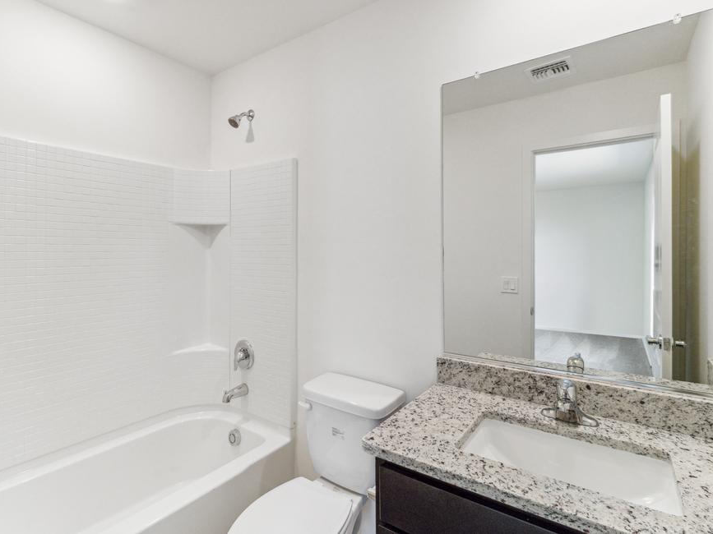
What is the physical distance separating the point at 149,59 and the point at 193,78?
27 cm

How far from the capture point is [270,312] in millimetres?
2030

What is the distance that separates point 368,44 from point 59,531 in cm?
254

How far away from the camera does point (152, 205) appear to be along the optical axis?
205 cm

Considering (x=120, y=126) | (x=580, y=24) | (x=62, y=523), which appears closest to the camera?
(x=580, y=24)

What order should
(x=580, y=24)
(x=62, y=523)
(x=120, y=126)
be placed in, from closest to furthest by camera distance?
1. (x=580, y=24)
2. (x=62, y=523)
3. (x=120, y=126)

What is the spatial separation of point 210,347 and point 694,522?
2189 millimetres

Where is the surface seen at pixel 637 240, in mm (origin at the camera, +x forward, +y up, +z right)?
(1163, 82, 867)

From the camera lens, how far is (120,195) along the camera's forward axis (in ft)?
6.27

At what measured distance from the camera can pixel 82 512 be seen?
1.66 m

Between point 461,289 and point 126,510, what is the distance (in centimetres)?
193

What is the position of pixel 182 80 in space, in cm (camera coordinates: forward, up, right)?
(221, 112, -105)

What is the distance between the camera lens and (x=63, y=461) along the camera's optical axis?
1.68 metres

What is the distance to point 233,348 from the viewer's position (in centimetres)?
220

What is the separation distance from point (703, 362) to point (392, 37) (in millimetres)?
1601

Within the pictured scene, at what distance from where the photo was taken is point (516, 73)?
1344mm

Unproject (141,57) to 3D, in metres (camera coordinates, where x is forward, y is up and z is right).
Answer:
(2.02, 1.15, -1.19)

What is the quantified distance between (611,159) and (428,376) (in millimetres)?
1011

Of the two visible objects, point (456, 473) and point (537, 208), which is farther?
point (537, 208)

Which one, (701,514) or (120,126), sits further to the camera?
(120,126)

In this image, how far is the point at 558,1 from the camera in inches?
49.5

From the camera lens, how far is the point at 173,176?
2.13 meters

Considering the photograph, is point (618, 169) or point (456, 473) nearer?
point (456, 473)
